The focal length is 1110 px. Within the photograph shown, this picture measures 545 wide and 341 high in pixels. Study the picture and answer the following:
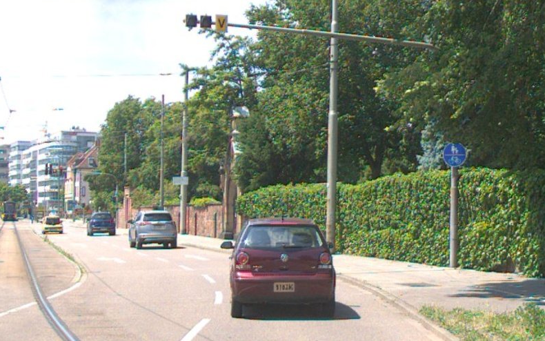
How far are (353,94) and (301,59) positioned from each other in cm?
457

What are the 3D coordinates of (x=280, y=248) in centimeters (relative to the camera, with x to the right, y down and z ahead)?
(12, 109, 1633)

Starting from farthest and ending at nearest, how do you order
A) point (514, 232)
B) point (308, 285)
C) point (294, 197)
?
point (294, 197) > point (514, 232) > point (308, 285)

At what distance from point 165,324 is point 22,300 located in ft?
18.9

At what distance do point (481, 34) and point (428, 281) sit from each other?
5.80 meters

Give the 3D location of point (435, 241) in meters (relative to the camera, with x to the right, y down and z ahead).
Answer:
(4.43, 1.83, 30.04)

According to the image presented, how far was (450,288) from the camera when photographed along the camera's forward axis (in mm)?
21860

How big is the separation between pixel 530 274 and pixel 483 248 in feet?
8.13

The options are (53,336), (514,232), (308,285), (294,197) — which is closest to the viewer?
(53,336)

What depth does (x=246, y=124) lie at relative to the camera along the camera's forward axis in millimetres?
54698

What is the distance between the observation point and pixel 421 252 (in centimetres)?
3105

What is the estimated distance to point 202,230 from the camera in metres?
68.8

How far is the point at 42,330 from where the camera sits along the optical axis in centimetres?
1564

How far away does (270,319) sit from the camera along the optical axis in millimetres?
17052

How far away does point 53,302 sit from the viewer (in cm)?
2062

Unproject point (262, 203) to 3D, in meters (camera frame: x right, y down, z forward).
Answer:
(-0.44, 1.44, 50.62)

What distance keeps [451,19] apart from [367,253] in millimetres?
15988

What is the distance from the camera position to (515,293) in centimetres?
2030

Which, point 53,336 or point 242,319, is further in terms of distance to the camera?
point 242,319

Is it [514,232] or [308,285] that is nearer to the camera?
[308,285]

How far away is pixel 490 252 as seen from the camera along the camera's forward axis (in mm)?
26382

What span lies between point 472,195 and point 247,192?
29.6 m

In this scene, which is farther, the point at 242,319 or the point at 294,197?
the point at 294,197
